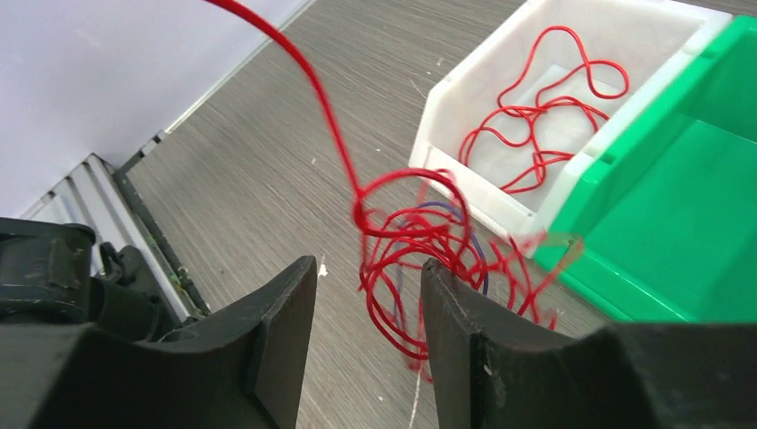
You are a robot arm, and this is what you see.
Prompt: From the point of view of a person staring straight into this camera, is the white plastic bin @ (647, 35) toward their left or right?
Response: Left.

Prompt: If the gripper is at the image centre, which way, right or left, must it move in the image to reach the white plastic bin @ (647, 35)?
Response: Right.

